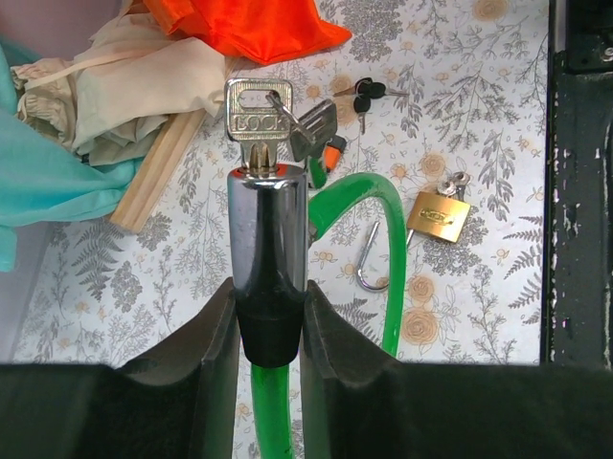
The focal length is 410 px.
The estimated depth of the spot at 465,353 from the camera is 43.1 cm.
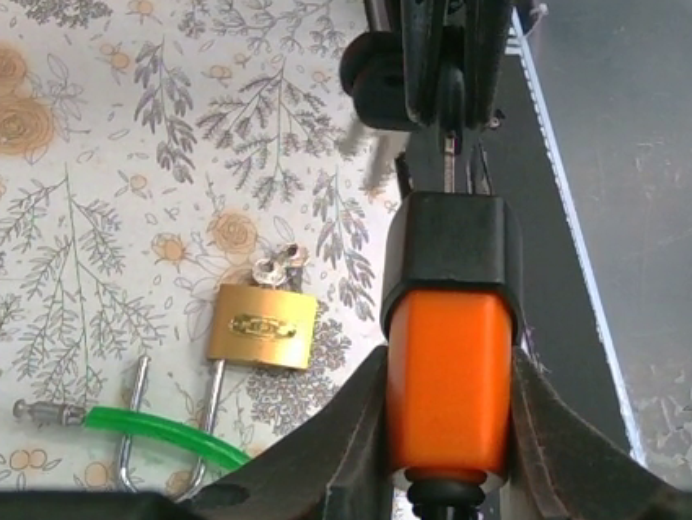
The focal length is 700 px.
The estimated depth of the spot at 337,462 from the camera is 8.6 cm.
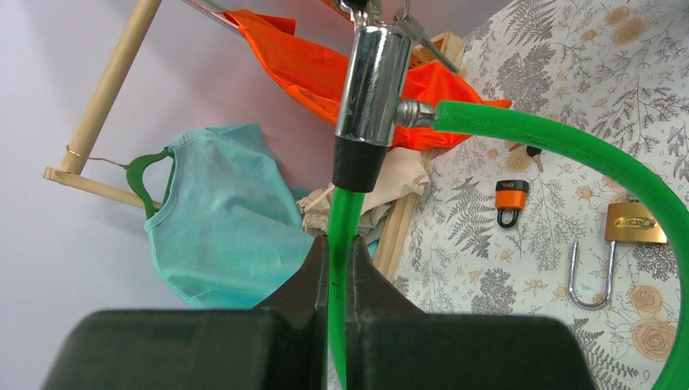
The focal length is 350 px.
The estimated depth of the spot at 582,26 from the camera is 54.5 cm.
